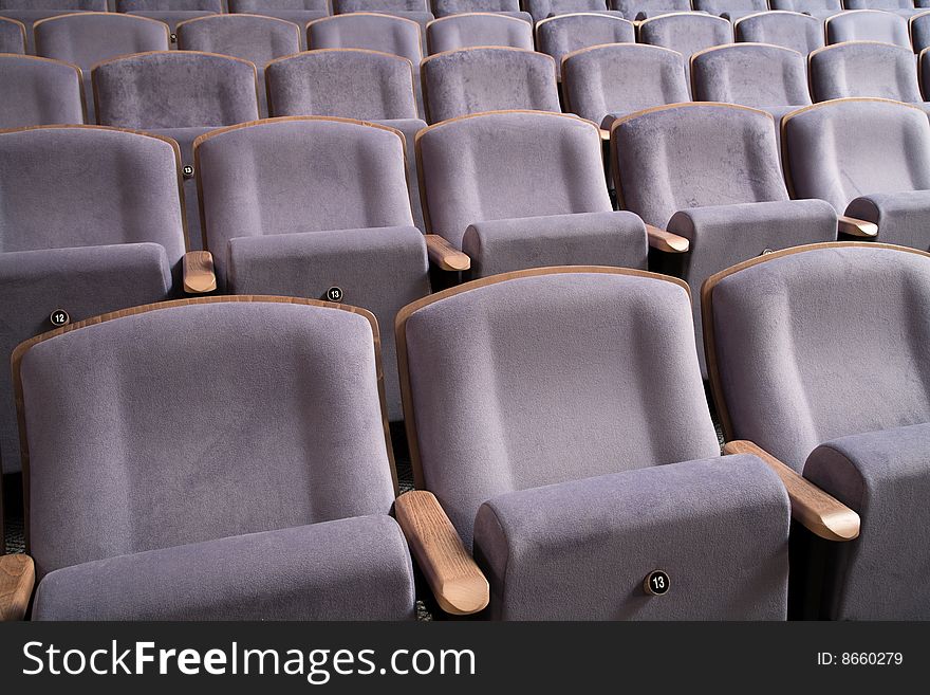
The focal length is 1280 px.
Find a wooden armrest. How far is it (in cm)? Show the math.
Position in the image: (806, 498)
Edges: (729, 441), (854, 537)
Size in pixels = sqrt((854 - 729)**2 + (537 - 441)**2) = 158 px
Actual size ~ 21.3 cm
Depth = focal length * actual size / size in pixels = 1280 * 21.3 / 158 = 172.6 cm
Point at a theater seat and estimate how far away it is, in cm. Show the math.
Position in the image: (212, 465)
Edges: (29, 440), (393, 491)
Size in pixels = sqrt((393 - 29)**2 + (491 - 440)**2) = 368 px
Actual size ~ 51.3 cm
Depth = focal length * actual size / size in pixels = 1280 * 51.3 / 368 = 178.4 cm
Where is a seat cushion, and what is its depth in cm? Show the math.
Position in the image: (245, 577)
Edges: (36, 596), (410, 564)
Size in pixels = sqrt((410 - 36)**2 + (596 - 564)**2) = 375 px
Actual size ~ 45.2 cm
Depth = focal length * actual size / size in pixels = 1280 * 45.2 / 375 = 154.3 cm
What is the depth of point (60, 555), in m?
1.706
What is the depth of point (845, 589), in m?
1.779
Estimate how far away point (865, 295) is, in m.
2.113
